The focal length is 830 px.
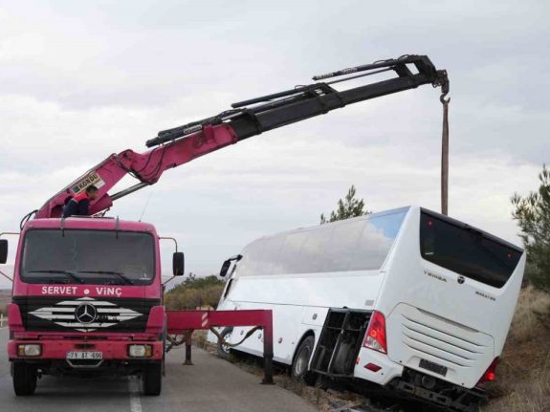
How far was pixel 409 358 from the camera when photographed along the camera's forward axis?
40.9 feet

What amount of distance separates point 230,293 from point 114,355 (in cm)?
1149

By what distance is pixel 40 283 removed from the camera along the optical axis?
12252 mm

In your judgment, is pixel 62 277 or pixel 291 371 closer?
pixel 62 277

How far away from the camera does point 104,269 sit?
41.5ft

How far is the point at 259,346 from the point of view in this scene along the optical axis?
738 inches

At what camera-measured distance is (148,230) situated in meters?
13.3

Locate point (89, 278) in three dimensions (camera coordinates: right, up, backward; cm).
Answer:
(-277, -109, -1240)

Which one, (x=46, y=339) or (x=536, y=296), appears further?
(x=536, y=296)

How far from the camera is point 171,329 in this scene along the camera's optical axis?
15727mm

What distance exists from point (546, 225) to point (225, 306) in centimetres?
979

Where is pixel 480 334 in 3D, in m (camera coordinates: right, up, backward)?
(3.20, -1.99, -12.92)

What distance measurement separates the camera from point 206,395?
13363 mm

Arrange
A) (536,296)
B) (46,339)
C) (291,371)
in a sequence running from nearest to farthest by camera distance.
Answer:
(46,339), (291,371), (536,296)

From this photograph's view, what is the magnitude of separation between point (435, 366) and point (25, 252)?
6.49 meters

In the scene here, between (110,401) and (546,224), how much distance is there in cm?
1000

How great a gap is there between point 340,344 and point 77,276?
14.3 feet

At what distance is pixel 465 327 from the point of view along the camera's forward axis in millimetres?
12832

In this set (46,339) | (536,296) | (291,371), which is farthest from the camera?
(536,296)

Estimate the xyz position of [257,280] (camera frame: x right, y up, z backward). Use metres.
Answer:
(-0.44, -1.89, -21.00)

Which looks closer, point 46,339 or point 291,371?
point 46,339

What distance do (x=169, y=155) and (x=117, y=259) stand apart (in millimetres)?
4552

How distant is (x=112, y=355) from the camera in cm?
1215
